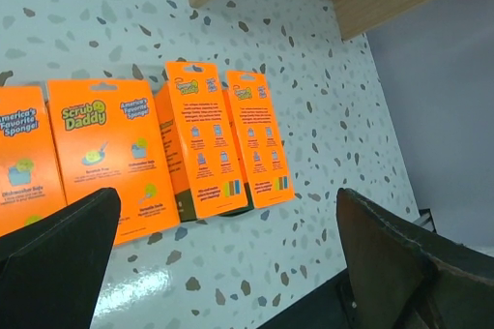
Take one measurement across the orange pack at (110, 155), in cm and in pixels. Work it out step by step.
Physical span ≈ 15.0 cm
Opposite edges: (95, 80), (129, 240)
Span in pixels = √((129 − 95)² + (240 − 80)²) = 164 px
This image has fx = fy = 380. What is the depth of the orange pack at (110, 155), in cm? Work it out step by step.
Distance = focal length × physical span ÷ span in pixels = 380 × 15.0 ÷ 164 = 34.8 cm
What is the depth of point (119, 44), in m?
0.426
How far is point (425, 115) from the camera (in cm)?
83.0
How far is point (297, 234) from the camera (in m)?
0.545
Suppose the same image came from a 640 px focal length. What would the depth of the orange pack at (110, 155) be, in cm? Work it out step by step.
Distance = focal length × physical span ÷ span in pixels = 640 × 15.0 ÷ 164 = 58.5 cm
